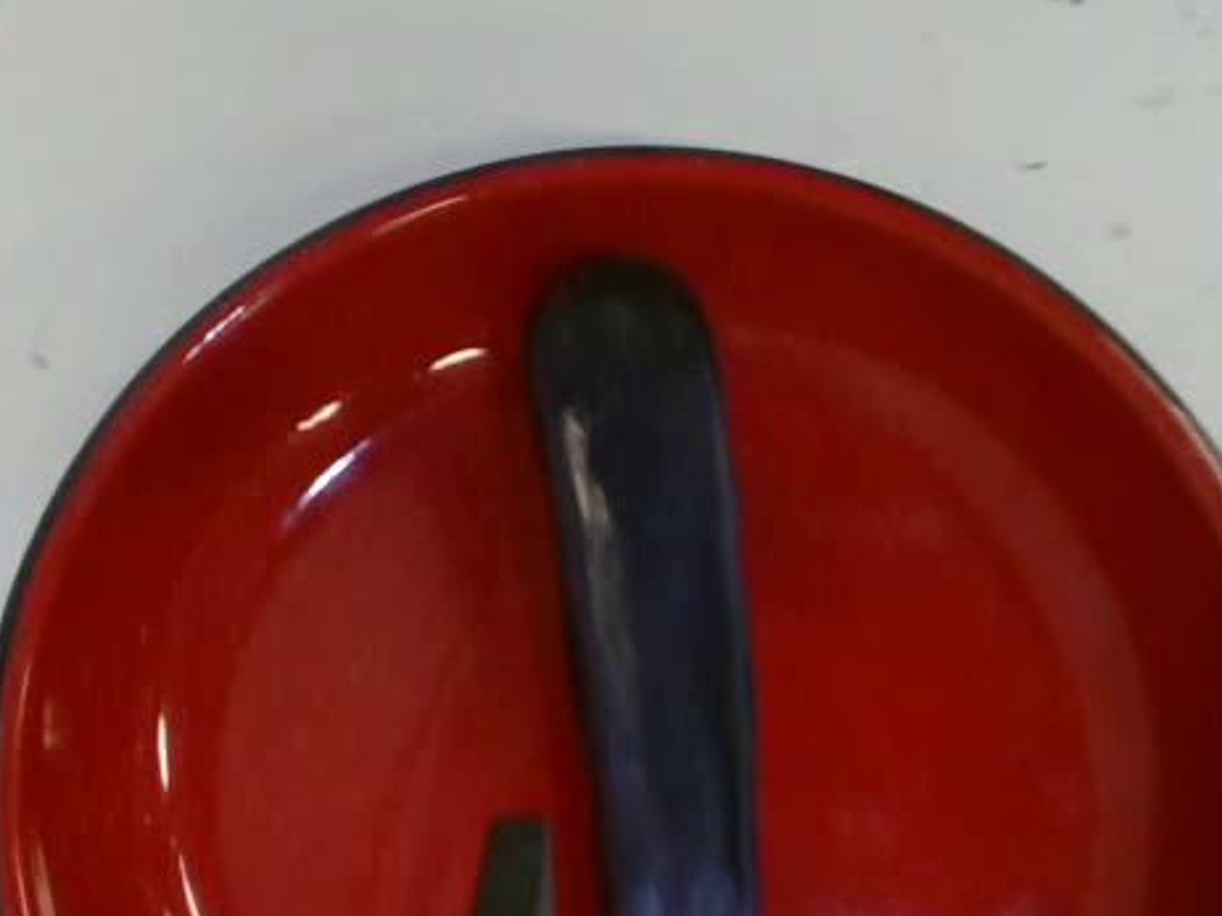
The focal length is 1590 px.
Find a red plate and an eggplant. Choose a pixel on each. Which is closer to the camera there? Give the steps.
Red plate: at (291, 743), depth ≈ 32.4 cm
Eggplant: at (655, 663), depth ≈ 29.3 cm
Depths: 29.3 < 32.4
Closer: eggplant
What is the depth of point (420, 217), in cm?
32.8
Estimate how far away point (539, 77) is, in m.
0.382
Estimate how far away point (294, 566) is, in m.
0.335
